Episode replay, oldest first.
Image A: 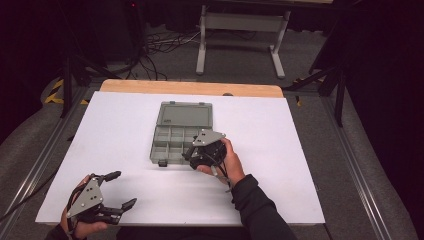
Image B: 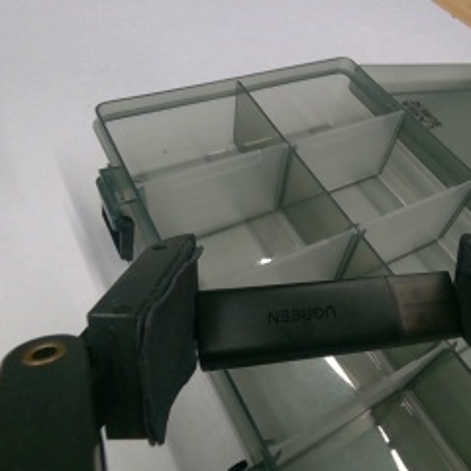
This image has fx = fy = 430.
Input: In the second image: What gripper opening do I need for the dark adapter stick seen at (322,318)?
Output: 14 mm.
